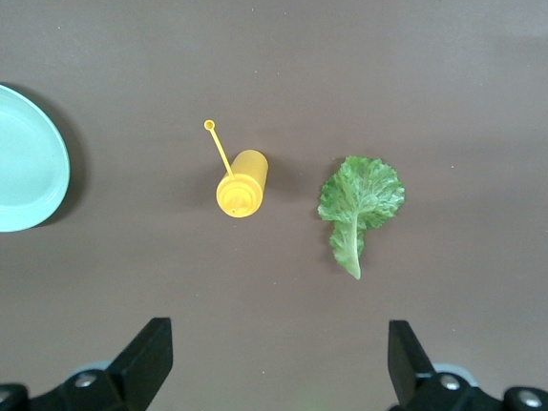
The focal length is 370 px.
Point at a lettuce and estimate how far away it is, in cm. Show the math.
Location: (364, 195)
Edge pixels: (332, 247), (382, 161)
Size in the image = sqrt((382 - 332)^2 + (247 - 161)^2) = 99 px
True size ≈ 14.1 cm
Depth = focal length * true size / size in the image = 370 * 14.1 / 99 = 52.7 cm
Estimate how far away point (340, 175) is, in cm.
50.3
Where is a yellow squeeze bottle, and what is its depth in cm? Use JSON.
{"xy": [241, 188], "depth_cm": 36.6}
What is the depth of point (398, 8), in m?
0.46
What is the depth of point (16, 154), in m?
0.49
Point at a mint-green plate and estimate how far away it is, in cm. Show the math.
Location: (34, 163)
Edge pixels: (34, 105), (34, 225)
Size in the image = 225 - 105 = 120 px
True size ≈ 16.0 cm
Depth = focal length * true size / size in the image = 370 * 16.0 / 120 = 49.3 cm
